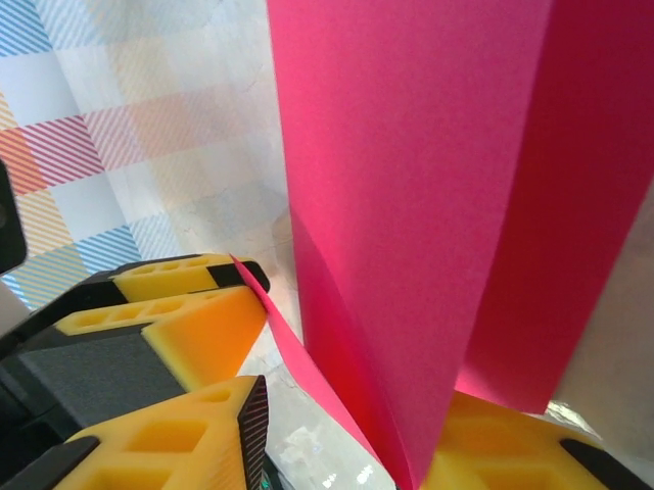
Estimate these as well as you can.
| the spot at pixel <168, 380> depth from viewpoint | 11.9 cm |
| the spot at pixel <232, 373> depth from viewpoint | 13.0 cm |
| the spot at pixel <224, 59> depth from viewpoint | 14.0 cm |
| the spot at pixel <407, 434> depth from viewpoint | 7.4 cm |
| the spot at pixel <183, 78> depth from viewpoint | 17.8 cm |
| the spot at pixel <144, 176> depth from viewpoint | 34.0 cm |
